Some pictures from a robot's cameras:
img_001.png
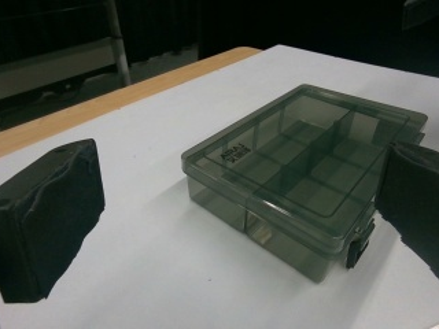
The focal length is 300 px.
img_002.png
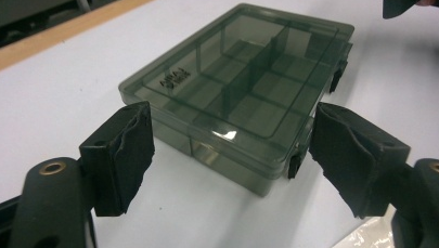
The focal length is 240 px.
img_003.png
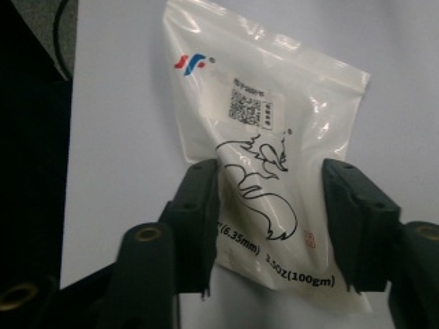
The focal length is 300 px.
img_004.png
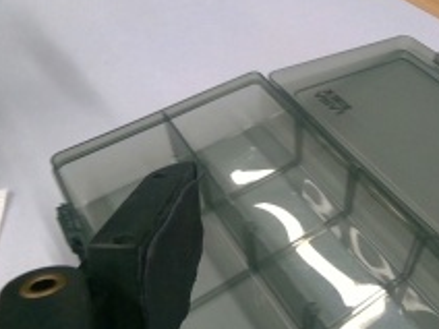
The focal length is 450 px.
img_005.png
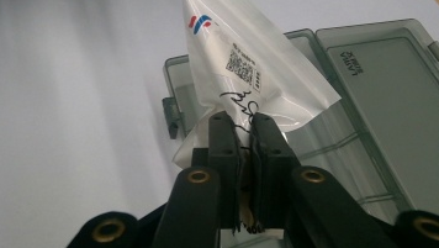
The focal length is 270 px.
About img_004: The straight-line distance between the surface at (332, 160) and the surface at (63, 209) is 15 cm.
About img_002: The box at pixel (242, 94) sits 23 cm from the camera.
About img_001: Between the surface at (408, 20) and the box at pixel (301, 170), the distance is 18 cm.
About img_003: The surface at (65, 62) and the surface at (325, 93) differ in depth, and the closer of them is the surface at (325, 93).
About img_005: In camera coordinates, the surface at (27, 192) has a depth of 20 cm.
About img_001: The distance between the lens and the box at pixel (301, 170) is 27 cm.
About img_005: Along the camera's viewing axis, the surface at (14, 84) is 23 cm out.
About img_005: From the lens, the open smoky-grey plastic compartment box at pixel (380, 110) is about 25 cm away.
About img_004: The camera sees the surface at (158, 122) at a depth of 27 cm.
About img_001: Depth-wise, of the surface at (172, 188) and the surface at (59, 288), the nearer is the surface at (59, 288).
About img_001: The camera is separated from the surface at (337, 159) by 31 cm.
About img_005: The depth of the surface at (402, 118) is 25 cm.
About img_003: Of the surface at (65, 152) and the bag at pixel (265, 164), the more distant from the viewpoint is the surface at (65, 152).
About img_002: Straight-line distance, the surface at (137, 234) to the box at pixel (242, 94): 15 cm.
